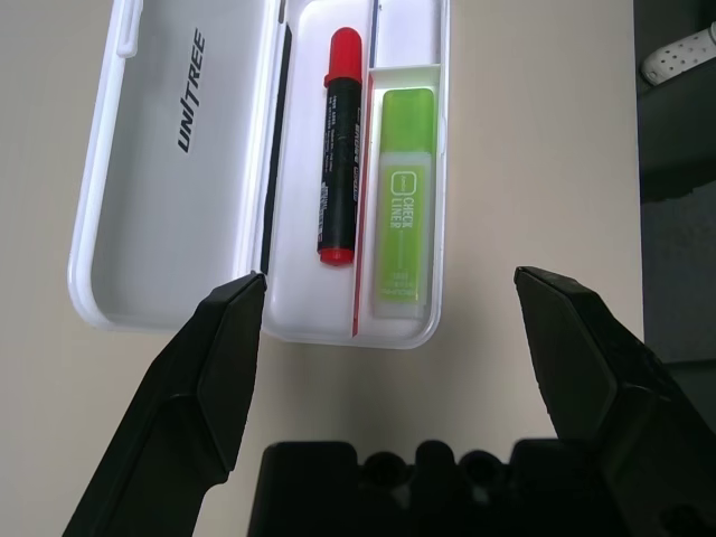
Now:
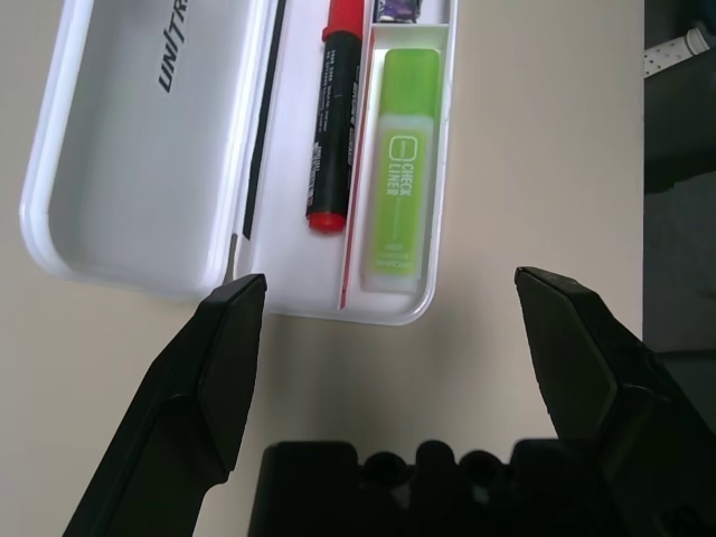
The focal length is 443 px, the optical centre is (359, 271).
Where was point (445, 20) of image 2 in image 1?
[438, 59]
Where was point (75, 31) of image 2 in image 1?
[106, 118]
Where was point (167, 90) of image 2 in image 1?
[186, 150]
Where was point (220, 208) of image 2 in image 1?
[239, 249]
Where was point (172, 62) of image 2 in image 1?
[189, 125]
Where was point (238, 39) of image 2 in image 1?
[249, 94]
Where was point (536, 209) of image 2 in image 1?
[534, 232]
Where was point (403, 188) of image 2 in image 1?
[405, 221]
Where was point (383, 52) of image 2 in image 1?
[381, 92]
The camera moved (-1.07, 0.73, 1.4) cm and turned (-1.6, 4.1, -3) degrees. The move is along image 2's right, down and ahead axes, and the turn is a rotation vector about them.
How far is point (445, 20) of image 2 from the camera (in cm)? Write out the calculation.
Same point in image 1: (438, 59)
Lens distortion: small
With the camera's turn undone = (438, 59) rotated by (1.6, -4.1, 3) degrees = (418, 50)
Disparity in y = 50 - 20 = 30 px
Pixels from centre = 50 - 271 = -221 px
Depth = (focal length × move down - pixels from centre × move ahead) / disparity = (443 × 0.73 - (-221) × 1.4) / 30 = (323.39 - (-309.4)) / 30 = 632.79 / 30 = 21.1 cm
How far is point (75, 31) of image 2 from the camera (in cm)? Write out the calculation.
Same point in image 1: (106, 118)
Lens distortion: small
With the camera's turn undone = (106, 118) rotated by (1.6, -4.1, 3) degrees = (68, 82)
Disparity in y = 82 - 31 = 51 px
Pixels from centre = 82 - 271 = -189 px
Depth = (focal length × move down - pixels from centre × move ahead) / disparity = (443 × 0.73 - (-189) × 1.4) / 51 = (323.39 - (-264.6)) / 51 = 587.99 / 51 = 11.5 cm
